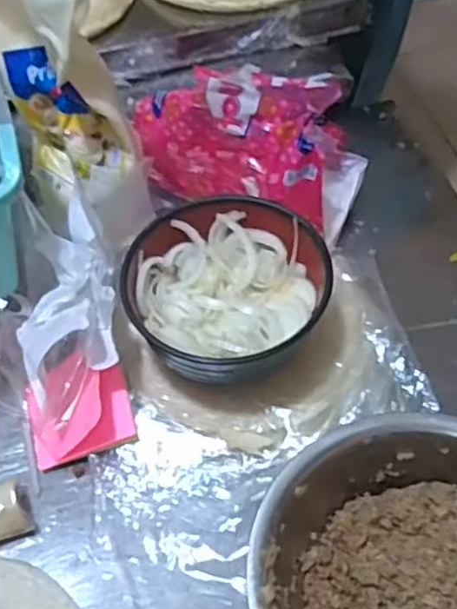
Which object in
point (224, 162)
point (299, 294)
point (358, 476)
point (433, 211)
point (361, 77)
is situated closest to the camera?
point (358, 476)

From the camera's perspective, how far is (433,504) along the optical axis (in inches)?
16.45

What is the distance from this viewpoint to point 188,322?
487 millimetres

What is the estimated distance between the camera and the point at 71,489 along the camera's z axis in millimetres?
481

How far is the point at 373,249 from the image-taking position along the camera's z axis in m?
0.61

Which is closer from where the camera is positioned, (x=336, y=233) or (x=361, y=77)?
(x=336, y=233)

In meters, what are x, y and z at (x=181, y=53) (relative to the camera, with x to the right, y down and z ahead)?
(-0.047, -0.236, 0.690)

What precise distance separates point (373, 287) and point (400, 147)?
0.19m

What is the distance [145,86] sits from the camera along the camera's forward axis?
666mm

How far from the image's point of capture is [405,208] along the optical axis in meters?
0.64

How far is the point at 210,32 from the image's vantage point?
68.2 cm

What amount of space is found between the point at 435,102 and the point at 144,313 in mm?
1463

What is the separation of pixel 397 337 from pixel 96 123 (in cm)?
27.6

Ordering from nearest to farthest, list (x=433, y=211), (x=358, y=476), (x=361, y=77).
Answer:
(x=358, y=476) < (x=433, y=211) < (x=361, y=77)

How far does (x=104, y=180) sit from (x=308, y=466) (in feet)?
0.91

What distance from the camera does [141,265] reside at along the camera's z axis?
0.51 m

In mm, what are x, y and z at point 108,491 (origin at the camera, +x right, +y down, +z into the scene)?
(-85, 132, 473)

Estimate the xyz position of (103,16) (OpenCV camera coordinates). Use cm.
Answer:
(-11.3, -25.6, 64.7)

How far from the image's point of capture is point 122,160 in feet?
1.76

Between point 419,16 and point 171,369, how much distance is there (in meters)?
1.77

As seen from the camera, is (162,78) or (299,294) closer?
(299,294)

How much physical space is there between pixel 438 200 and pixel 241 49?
0.754ft

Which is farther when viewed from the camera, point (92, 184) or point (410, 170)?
point (410, 170)
